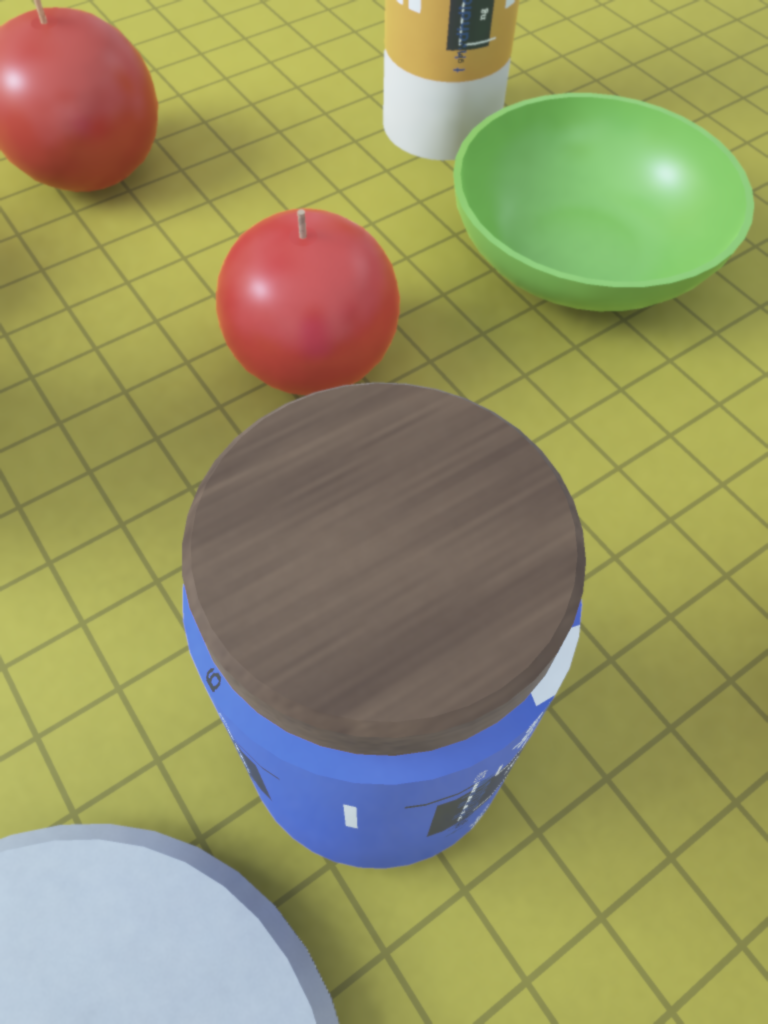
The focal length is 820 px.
Query: Does the jar seen at <381, 612> sit beyond the 8.7cm mark from the camera?
Result: yes
Query: Tell me whether the bowl seen at <600, 200> is closer to the camera than pixel <287, 327>.
Result: no
Query: Pick the nearer of pixel <300, 370> and pixel <340, 138>.
Result: pixel <300, 370>
Query: Not the pixel distance, the real one: how far is pixel <287, 327> from the bowl seen at <600, 200> in cm?
Result: 19.1cm
Query: Is pixel <435, 785> or pixel <576, 209> the nearer one?
Result: pixel <435, 785>
Query: Distance from pixel <435, 785> to the jar seen at <381, 612> in cm?
Result: 3.6cm
Query: i need the depth for pixel <32, 346>
In cm, please.
Result: 34.0cm
